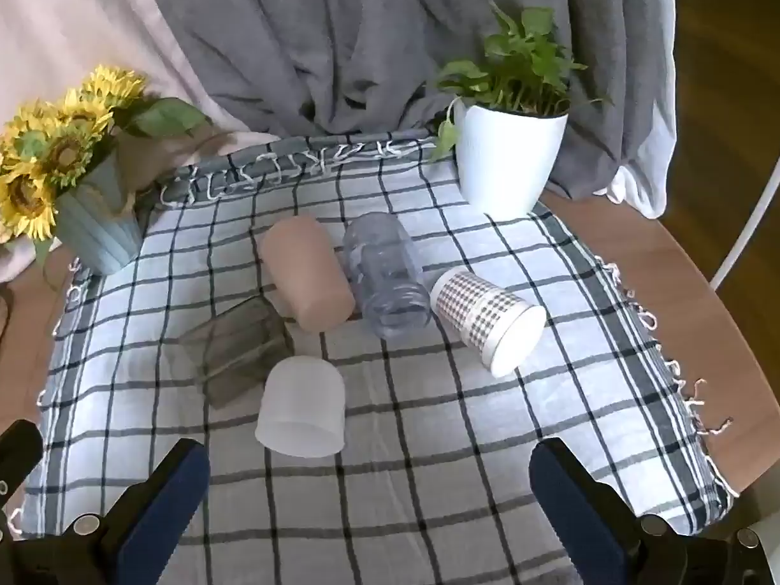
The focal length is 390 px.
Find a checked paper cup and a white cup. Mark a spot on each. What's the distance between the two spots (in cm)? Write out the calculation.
Checked paper cup: at (491, 318), depth ~ 30.8 cm
White cup: at (299, 421), depth ~ 26.7 cm
Offset across the image ~ 16.5 cm
Depth offset = 30.8 - 26.7 = 4.1 cm
Straight-line distance = sqrt(offset across the image**2 + depth offset**2) = sqrt(16.5**2 + 4.1**2) = 17.0 cm
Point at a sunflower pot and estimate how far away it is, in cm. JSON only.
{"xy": [98, 225], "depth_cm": 40.4}
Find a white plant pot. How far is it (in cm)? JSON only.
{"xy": [505, 151], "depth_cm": 38.6}
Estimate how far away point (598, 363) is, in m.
0.337
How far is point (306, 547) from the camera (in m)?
0.266
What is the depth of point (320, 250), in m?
0.369
